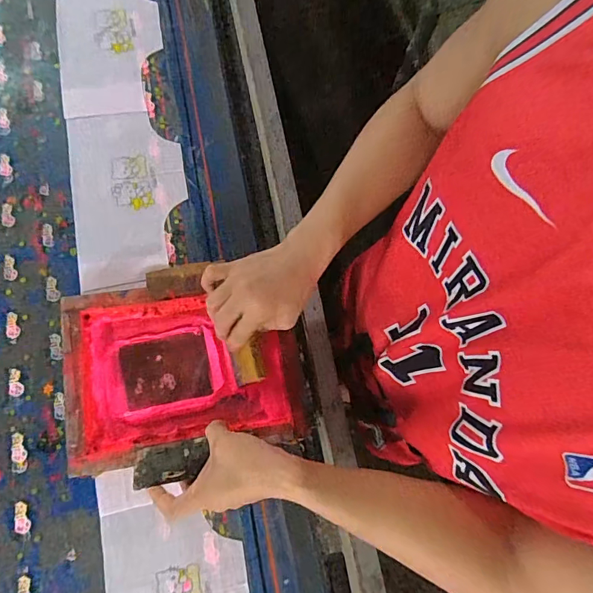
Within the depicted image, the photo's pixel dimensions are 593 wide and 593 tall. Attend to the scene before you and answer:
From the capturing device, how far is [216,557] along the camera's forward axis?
0.485 m

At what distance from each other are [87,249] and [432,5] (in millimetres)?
1049

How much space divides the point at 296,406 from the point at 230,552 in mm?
182

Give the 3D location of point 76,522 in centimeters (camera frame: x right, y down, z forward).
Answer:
(-25.1, 25.8, 48.5)

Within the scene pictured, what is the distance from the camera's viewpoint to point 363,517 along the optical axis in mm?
390

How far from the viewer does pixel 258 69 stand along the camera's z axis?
24.57 inches

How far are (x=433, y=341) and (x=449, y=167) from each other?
0.153 m

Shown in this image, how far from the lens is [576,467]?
230 millimetres

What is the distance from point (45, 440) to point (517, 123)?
56.6 cm

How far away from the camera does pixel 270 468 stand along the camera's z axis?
41.8cm

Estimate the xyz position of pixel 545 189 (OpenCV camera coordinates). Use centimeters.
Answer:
(14.1, -6.1, 24.1)

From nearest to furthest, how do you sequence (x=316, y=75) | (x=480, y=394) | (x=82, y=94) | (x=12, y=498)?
(x=480, y=394), (x=12, y=498), (x=82, y=94), (x=316, y=75)

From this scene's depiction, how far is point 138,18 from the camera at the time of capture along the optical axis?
657mm

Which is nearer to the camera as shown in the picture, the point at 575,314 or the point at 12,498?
the point at 575,314

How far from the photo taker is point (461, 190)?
306 mm

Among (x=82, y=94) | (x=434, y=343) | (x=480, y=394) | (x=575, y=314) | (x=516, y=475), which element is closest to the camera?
(x=575, y=314)

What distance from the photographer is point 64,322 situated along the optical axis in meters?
0.497

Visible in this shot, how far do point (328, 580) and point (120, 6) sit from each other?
85.9 cm

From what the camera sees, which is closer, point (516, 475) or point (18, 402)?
point (516, 475)

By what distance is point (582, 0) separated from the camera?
22.2cm

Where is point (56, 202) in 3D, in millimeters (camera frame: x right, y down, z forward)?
(-327, -128, 578)

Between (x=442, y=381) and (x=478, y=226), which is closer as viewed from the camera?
(x=478, y=226)

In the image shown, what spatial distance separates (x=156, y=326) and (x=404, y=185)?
34.8 centimetres
